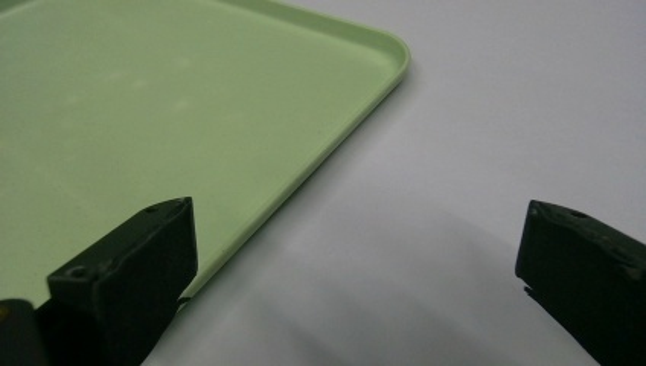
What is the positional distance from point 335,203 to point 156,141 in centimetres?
11.0

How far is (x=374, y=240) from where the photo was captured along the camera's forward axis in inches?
5.62

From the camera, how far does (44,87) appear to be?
0.229 m

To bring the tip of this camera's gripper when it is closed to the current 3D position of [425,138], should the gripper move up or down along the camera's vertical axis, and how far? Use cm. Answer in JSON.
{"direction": "up", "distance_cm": 3.1}

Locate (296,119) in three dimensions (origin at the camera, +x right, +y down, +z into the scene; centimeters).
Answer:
(-1.5, -3.6, 19.0)

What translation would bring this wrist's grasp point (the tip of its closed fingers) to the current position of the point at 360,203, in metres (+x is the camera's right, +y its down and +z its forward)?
(0.009, 0.003, 0.042)

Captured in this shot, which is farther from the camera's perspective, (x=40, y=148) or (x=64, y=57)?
(x=64, y=57)

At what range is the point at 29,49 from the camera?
0.264 m

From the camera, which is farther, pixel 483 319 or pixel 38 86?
pixel 38 86

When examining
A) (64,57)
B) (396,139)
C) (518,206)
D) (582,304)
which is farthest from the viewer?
(64,57)

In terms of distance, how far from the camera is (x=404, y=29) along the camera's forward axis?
0.814ft

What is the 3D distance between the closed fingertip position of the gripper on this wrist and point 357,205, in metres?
0.043

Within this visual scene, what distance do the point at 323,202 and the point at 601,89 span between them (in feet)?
0.592

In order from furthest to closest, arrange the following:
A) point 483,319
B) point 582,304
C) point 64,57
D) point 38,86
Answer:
point 64,57 > point 38,86 > point 483,319 > point 582,304

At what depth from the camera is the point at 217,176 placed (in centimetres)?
16.8

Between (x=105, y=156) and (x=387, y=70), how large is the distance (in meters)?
0.174

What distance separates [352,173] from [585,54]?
18.4cm

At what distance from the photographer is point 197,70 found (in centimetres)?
22.7

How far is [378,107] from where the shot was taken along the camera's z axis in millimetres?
196

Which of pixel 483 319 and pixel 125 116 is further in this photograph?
pixel 125 116

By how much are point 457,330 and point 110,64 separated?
27.5 centimetres

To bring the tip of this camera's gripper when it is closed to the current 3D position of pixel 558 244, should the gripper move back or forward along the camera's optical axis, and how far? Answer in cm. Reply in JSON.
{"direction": "back", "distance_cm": 3.7}

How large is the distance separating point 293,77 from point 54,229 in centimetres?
15.3

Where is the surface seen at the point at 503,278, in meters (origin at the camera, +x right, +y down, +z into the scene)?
(0.071, 0.037, 0.129)

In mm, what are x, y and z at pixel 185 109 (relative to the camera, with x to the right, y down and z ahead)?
(-84, -45, 202)

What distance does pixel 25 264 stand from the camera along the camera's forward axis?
5.70 inches

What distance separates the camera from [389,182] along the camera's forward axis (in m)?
0.162
